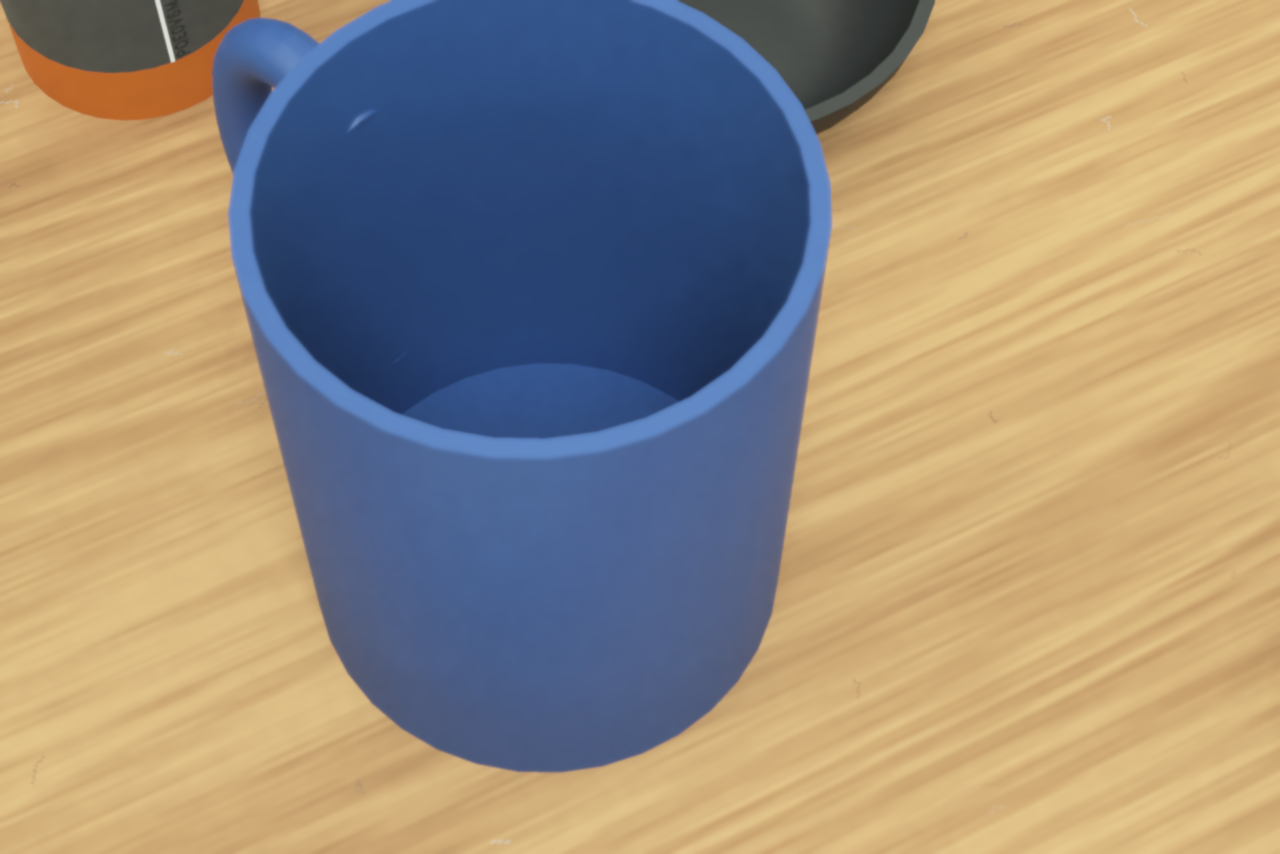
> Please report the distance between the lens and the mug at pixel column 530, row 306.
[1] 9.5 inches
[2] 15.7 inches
2
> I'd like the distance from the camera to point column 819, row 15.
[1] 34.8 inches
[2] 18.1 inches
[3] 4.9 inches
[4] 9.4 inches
2
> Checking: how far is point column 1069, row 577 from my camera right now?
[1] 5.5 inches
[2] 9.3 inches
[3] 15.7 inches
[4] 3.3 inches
3
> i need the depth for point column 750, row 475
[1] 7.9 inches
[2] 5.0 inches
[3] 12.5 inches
3
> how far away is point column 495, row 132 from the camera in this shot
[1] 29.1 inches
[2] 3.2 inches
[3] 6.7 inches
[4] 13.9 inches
4
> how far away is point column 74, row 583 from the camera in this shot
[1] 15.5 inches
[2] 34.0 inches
1
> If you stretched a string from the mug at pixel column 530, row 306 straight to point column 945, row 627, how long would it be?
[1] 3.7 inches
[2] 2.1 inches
1
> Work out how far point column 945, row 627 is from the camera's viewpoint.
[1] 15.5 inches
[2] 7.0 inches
1
